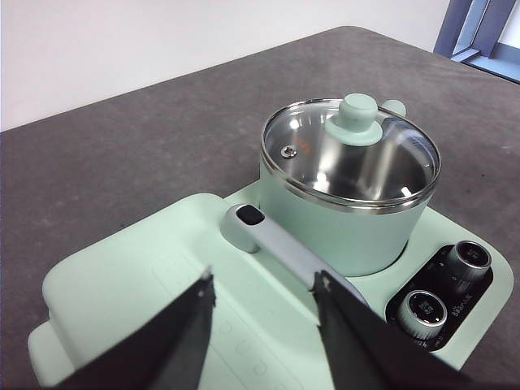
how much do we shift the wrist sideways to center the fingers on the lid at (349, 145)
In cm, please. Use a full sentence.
With respect to the gripper tips, the lateral displacement of the lid at (349, 145) is 6.9 cm right.
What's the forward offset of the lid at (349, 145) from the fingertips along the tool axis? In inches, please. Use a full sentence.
The along-axis distance from the fingertips to the lid at (349, 145) works out to 7.8 in.
